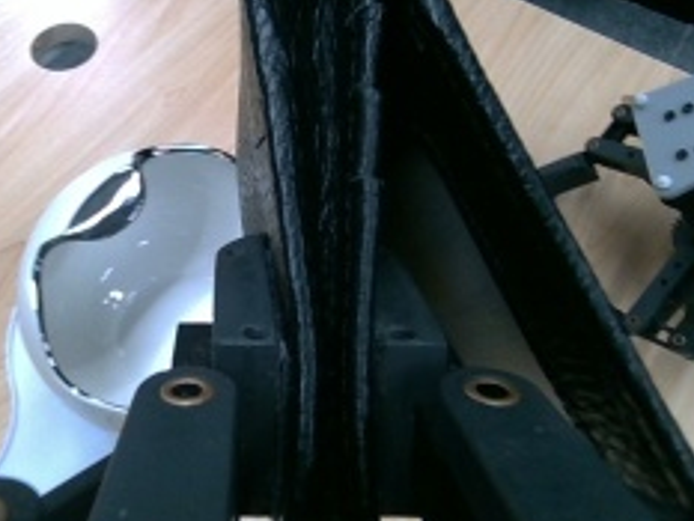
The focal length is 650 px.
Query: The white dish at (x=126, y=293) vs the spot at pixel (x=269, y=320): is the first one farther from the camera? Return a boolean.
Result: true
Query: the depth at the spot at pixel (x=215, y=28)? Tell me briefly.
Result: About 475 mm from the camera.
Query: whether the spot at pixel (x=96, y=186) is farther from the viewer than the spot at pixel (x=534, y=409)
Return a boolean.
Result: true
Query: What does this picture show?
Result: A dark gripper is holding the edge of a black, open-topped item over a light wood surface, with a shiny white bowl-like object on the left and part of another mechanical arm on the right.
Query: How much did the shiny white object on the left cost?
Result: I can't tell its price from the photo.
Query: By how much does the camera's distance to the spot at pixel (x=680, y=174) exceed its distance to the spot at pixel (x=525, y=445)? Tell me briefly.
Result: The spot at pixel (x=680, y=174) sits 241 mm further back.
